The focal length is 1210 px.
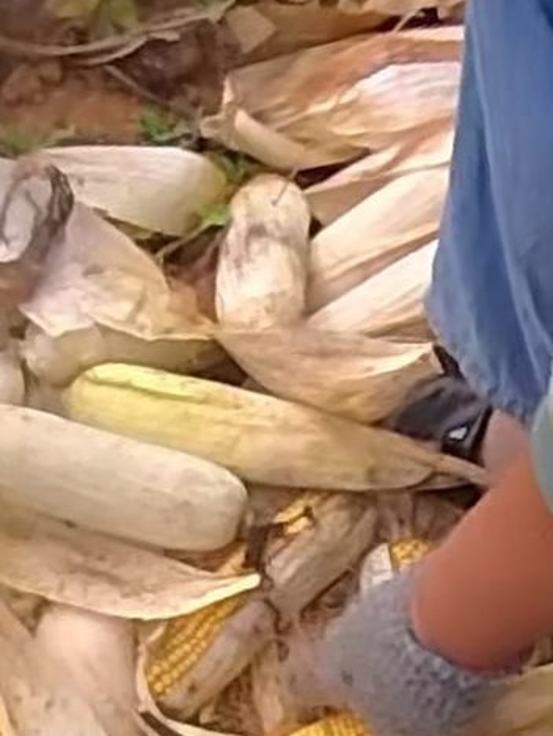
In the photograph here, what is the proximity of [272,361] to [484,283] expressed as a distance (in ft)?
0.553

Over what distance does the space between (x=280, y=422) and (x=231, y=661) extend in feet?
0.466

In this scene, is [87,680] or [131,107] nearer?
[87,680]

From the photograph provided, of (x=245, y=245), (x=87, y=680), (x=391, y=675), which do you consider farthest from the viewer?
(x=245, y=245)

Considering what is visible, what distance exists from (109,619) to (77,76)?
49.0 cm

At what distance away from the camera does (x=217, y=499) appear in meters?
0.690

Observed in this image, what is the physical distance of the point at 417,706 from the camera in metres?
0.515

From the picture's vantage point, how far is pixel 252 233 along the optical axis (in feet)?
2.745

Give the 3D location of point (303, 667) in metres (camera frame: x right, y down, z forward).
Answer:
(0.014, 0.150, 0.597)

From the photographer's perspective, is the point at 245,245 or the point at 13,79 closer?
the point at 245,245

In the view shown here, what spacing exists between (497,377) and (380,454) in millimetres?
94

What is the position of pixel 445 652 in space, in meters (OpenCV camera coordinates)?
(0.070, 0.117, 0.496)

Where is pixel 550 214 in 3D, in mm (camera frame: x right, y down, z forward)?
(105, -58, 492)

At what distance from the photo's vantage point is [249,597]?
0.670m

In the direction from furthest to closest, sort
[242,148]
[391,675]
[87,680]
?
[242,148], [87,680], [391,675]

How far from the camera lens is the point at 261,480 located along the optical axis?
720 millimetres

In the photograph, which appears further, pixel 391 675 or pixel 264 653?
pixel 264 653

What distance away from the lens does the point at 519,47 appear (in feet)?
1.468

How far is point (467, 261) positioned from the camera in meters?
0.589

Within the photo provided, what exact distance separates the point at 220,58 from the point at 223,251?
0.268m

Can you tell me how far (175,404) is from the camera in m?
0.730

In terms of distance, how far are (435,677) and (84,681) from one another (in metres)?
0.239

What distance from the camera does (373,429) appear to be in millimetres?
700
